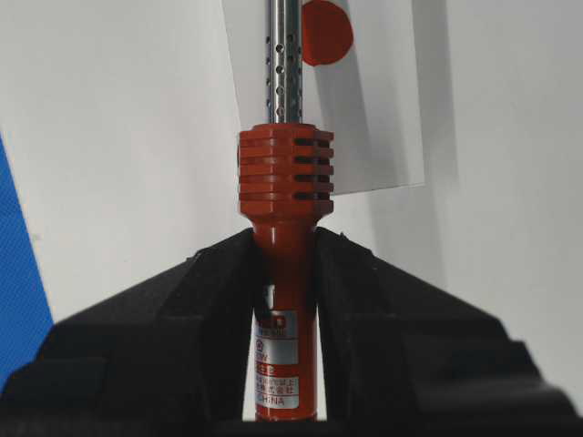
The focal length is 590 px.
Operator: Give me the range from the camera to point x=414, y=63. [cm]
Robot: I'd say 18.1 centimeters.
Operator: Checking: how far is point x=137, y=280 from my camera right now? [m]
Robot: Its depth is about 0.221 meters.
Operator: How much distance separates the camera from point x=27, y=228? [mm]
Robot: The depth is 219 millimeters.
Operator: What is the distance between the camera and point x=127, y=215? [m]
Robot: Close to 0.215 meters.
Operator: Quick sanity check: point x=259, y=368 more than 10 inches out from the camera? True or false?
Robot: false
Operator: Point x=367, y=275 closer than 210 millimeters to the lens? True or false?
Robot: true
